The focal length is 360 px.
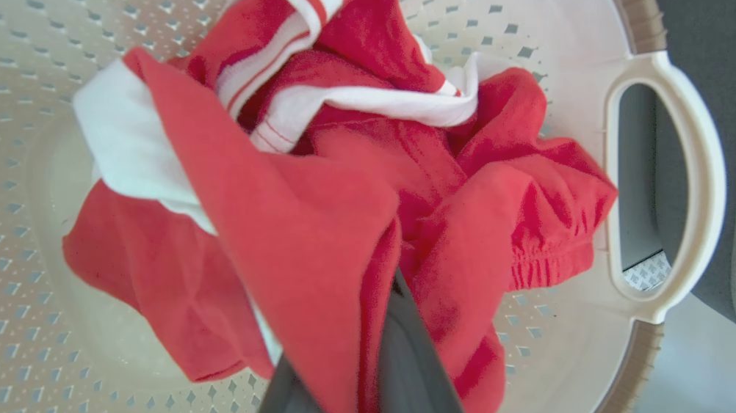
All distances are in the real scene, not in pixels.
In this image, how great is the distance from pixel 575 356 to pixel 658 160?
0.24 metres

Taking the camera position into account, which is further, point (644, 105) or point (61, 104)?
point (644, 105)

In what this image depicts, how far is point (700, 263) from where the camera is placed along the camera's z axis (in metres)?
0.13

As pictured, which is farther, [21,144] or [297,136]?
[21,144]

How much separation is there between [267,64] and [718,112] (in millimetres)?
315

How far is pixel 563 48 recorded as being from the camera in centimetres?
15.4

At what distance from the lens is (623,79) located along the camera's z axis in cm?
14.3

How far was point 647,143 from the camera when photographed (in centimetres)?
32.6

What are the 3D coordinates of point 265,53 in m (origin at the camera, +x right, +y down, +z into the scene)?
(-0.035, -0.052, 0.120)

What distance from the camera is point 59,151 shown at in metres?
0.18

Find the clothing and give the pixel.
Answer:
(319, 226)

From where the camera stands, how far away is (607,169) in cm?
15.8

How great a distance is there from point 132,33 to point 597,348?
0.25 meters

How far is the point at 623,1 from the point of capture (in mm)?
131

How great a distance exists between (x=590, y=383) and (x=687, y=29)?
0.876 ft

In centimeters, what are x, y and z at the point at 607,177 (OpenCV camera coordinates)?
(10.0, -1.2, 15.3)

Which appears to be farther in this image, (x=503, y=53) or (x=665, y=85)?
(x=503, y=53)

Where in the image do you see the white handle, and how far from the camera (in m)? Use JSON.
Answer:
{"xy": [701, 176], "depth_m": 0.129}

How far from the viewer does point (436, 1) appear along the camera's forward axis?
6.45 inches
